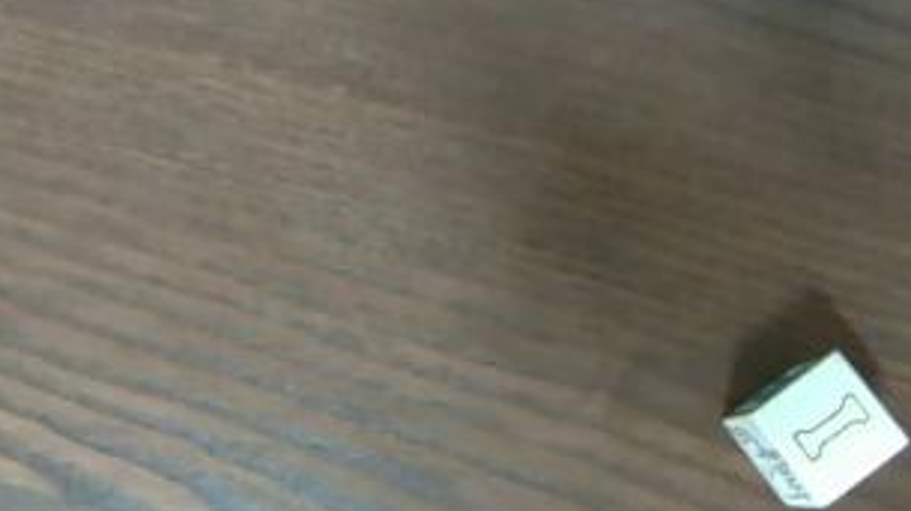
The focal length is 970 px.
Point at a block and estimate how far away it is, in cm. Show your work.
Location: (813, 428)
Edges: (761, 474), (871, 391)
Span in pixels = sqrt((871 - 761)^2 + (474 - 391)^2) = 138 px
True span: about 3.6 cm
Depth = focal length * true span / span in pixels = 970 * 3.6 / 138 = 25.3 cm
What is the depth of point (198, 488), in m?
0.29
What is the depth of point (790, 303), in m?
0.29
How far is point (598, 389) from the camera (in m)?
0.29
